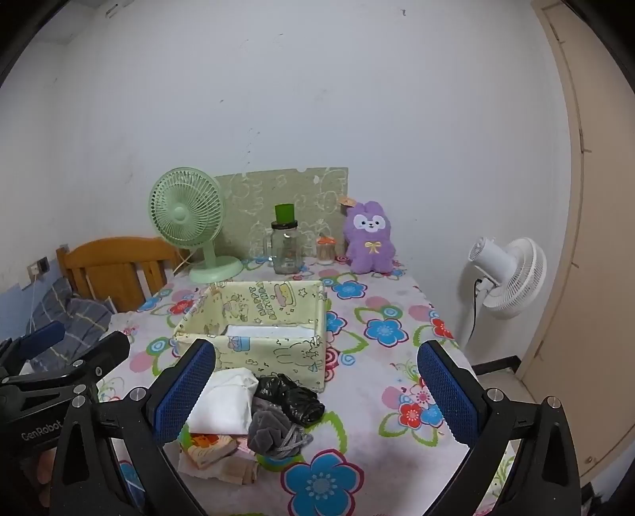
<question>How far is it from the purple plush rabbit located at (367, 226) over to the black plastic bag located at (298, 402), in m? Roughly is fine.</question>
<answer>0.52 meters</answer>
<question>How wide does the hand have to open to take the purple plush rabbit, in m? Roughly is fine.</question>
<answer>0.12 meters</answer>
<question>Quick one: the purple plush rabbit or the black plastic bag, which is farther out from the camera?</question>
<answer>the purple plush rabbit</answer>
